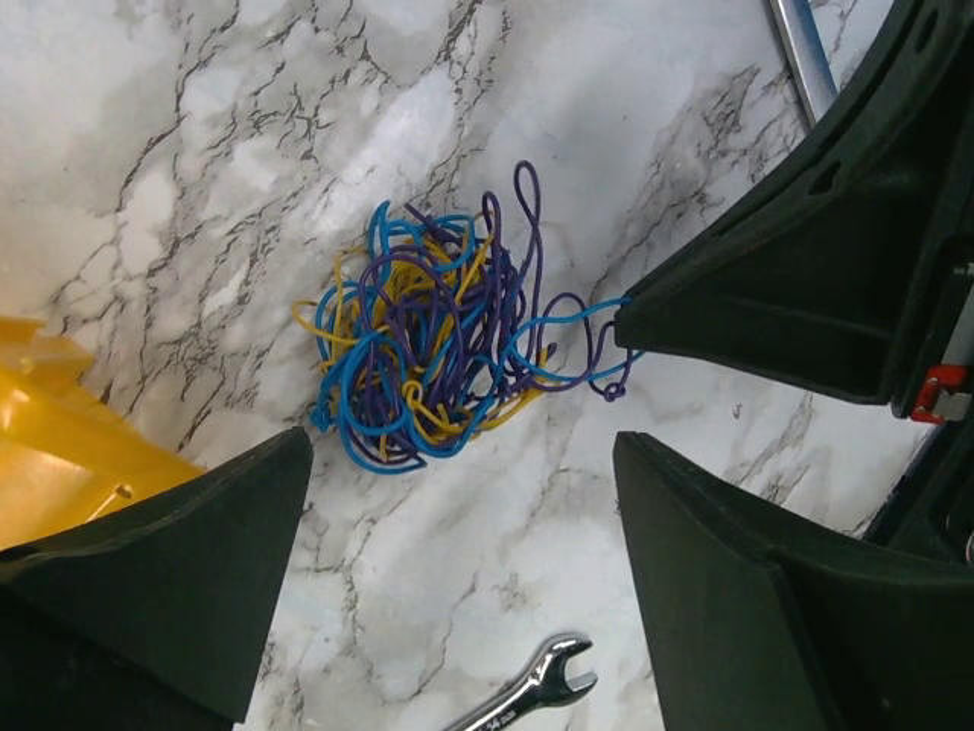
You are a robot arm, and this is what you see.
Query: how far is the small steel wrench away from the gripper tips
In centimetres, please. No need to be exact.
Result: 15
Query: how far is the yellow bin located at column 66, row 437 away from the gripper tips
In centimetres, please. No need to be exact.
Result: 9
